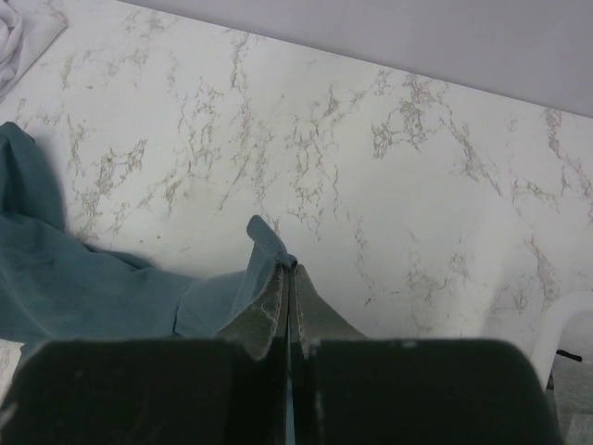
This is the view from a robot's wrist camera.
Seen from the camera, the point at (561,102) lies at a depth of 41.7 centimetres.
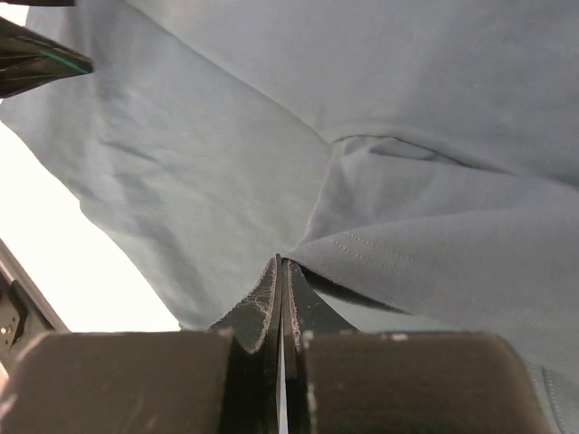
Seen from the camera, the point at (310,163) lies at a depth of 23.4 centimetres.
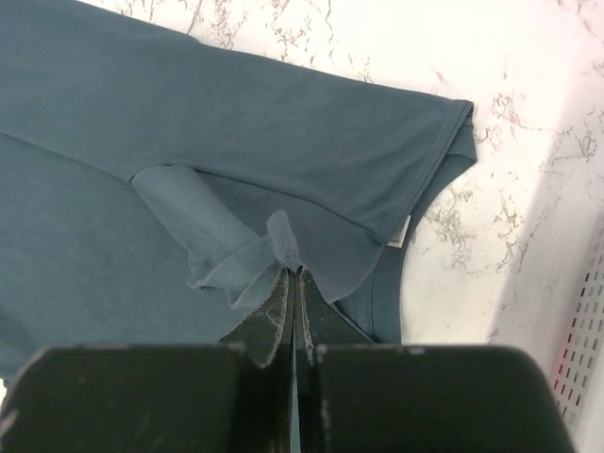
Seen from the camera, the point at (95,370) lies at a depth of 3.3 centimetres.
